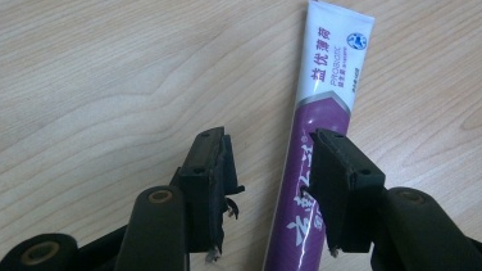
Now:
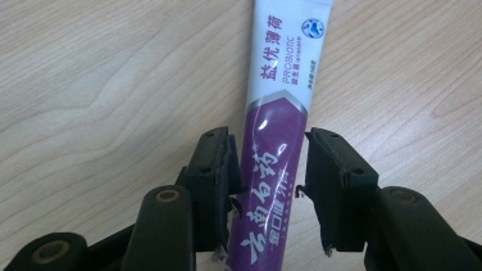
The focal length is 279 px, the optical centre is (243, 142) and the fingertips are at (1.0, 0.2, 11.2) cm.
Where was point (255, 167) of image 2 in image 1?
[304, 156]
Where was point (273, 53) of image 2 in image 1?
[323, 58]
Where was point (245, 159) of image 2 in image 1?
[292, 150]
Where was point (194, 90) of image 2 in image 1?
[246, 87]
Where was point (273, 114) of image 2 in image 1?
[321, 111]
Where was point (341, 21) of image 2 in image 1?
[380, 38]
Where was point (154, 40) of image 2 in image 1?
[215, 41]
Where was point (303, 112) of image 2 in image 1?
[347, 111]
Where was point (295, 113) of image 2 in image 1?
[340, 112]
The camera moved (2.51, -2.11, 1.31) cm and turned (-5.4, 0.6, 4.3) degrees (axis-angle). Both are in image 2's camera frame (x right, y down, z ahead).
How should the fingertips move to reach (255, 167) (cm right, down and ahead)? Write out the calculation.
In image 1: (304, 156)
Lens distortion: small
With the camera's turn undone = (304, 156) rotated by (5.4, -0.6, -4.3) degrees = (301, 125)
Shift in x = 301 - 255 = 46 px
Pixels from centre = 301 - 243 = 58 px
Depth = (focal length × move right - pixels from centre × move ahead) / shift = (279 × 2.51 - 58 × 1.31) / 46 = (700.29 - 75.98) / 46 = 624.31 / 46 = 13.6 cm
Right of the camera = (x - centre x) × depth / focal length = (255 - 243) × 13.6 / 279 = 0.6 cm
Down from the camera = (y - centre y) × depth / focal length = (167 - 142) × 13.6 / 279 = 1.2 cm
Offset = (right, down, depth) - fingertips = (0.6, 1.2, 13.6) - (1.0, 0.2, 11.2) = (-0.4, 1.0, 2.4) cm
Between the fingers? no
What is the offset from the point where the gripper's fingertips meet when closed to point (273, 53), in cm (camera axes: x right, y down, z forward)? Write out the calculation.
In image 1: (323, 58)
Lens distortion: small
With the camera's turn undone = (323, 58) rotated by (5.4, -0.6, -4.3) degrees = (315, 23)
Shift in x = 315 - 273 = 42 px
Pixels from centre = 315 - 243 = 72 px
Depth = (focal length × move right - pixels from centre × move ahead) / shift = (279 × 2.51 - 72 × 1.31) / 42 = (700.29 - 94.32) / 42 = 605.97 / 42 = 14.4 cm
Right of the camera = (x - centre x) × depth / focal length = (273 - 243) × 14.4 / 279 = 1.5 cm
Down from the camera = (y - centre y) × depth / focal length = (53 - 142) × 14.4 / 279 = -4.6 cm
Offset = (right, down, depth) - fingertips = (1.5, -4.6, 14.4) - (1.0, 0.2, 11.2) = (0.5, -4.8, 3.2) cm
Between the fingers? no
